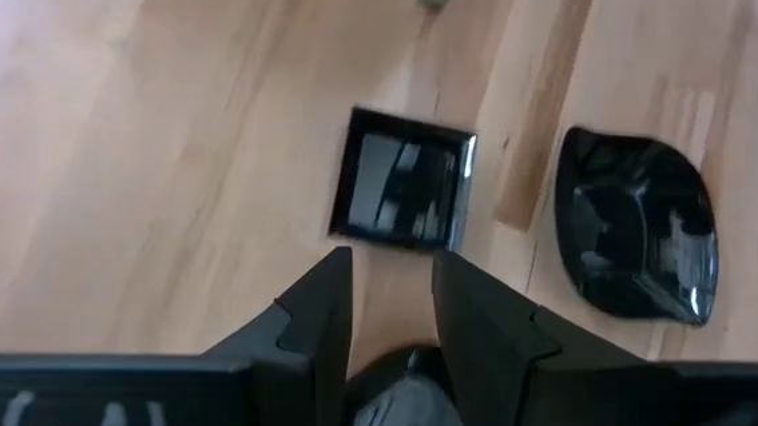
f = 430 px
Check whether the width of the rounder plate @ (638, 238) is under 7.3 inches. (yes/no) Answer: yes
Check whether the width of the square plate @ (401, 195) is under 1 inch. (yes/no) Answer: no
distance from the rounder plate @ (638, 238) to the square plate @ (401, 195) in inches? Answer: Best guess: 4.8 inches.
